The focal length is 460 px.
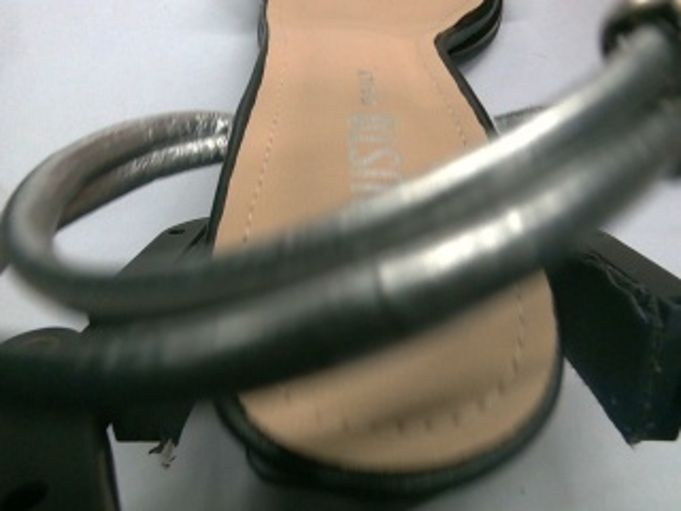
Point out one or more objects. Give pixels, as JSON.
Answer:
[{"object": "grey looped strap", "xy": [347, 265]}]

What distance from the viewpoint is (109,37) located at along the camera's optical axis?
0.166m

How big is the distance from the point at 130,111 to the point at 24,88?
0.038 meters

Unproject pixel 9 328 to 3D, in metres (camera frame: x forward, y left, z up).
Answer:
(0.105, 0.075, -0.017)

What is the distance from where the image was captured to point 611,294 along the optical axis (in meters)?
0.073

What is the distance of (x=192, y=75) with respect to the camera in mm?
158

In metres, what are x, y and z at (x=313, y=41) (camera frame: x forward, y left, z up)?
(0.114, 0.007, 0.053)

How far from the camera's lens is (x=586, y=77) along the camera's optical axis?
161 mm

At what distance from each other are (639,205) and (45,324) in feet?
0.532

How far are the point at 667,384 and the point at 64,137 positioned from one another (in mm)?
164

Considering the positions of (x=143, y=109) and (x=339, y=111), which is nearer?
(x=339, y=111)

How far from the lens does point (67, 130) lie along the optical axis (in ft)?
0.475

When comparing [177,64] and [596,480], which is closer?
[596,480]

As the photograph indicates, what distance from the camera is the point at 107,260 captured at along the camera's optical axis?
0.121 meters

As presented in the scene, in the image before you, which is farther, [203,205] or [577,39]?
[577,39]

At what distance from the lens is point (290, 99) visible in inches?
3.67

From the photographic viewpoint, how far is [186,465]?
100mm

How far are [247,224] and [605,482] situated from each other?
0.096 metres
